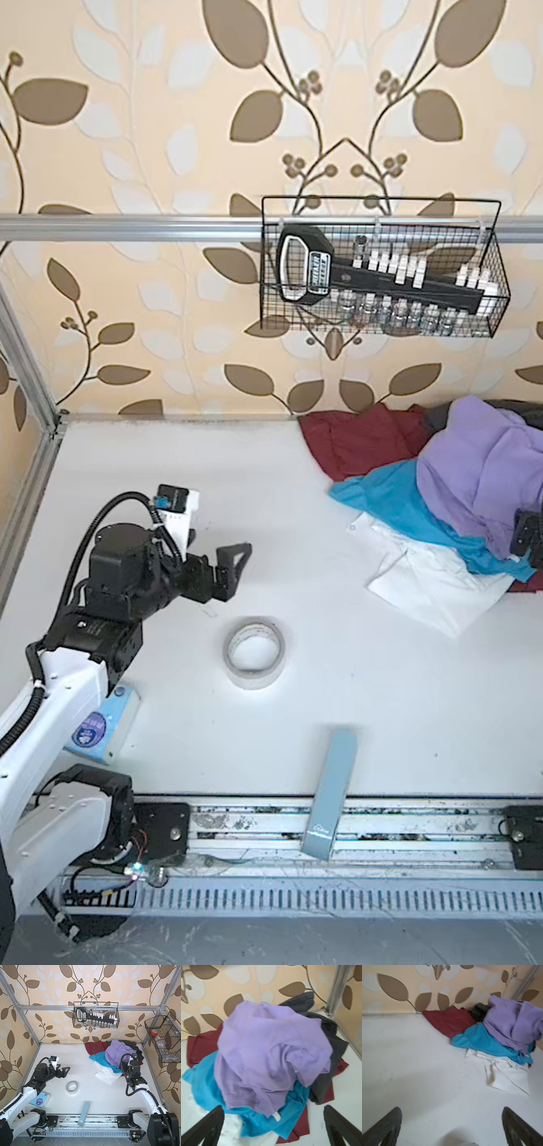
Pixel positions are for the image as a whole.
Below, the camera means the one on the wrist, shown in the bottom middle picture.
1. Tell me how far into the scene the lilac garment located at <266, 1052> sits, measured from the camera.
The camera is 175 mm from the lilac garment located at <266, 1052>.
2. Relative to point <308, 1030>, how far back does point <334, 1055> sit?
Approximately 113 mm.
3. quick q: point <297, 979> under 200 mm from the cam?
No.
